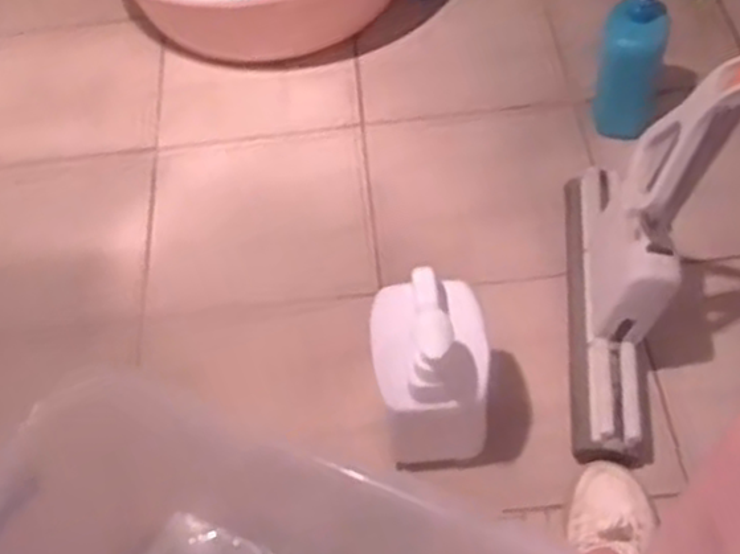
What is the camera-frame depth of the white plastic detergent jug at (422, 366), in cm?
98.4
